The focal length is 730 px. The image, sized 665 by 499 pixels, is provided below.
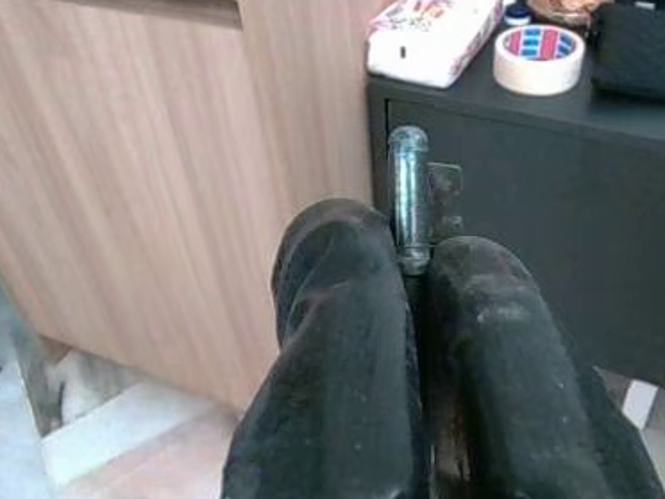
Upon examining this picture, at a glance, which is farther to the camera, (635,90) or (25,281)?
(25,281)

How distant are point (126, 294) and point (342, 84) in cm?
44.5

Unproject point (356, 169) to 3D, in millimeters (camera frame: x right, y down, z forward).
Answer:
(26, -94, 843)

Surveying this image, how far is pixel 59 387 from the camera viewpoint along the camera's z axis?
1261 mm

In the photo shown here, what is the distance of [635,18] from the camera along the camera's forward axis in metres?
0.784

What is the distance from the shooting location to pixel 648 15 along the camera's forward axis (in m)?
0.790

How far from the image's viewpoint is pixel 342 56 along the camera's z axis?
0.752m

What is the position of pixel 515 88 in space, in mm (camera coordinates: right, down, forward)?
(190, -169, 754)

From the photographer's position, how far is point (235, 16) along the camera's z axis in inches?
24.04

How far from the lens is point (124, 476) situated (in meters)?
1.111

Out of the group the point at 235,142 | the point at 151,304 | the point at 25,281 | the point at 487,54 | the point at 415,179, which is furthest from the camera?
the point at 25,281

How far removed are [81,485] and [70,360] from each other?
0.887 feet

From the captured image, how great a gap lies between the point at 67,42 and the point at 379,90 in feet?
1.044

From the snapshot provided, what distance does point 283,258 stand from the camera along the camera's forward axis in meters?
0.088

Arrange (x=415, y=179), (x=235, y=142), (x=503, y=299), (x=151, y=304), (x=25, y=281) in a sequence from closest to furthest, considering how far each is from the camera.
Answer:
(x=503, y=299)
(x=415, y=179)
(x=235, y=142)
(x=151, y=304)
(x=25, y=281)

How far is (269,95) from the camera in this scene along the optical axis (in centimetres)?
65.7

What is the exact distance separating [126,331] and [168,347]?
79mm

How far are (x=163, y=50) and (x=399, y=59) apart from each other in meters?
0.243

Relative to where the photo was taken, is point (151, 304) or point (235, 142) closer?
point (235, 142)

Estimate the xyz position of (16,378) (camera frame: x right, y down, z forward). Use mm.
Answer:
(-559, 228, 1291)

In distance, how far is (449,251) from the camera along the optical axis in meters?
0.084

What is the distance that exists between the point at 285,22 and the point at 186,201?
0.243 metres

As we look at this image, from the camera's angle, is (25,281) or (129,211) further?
(25,281)
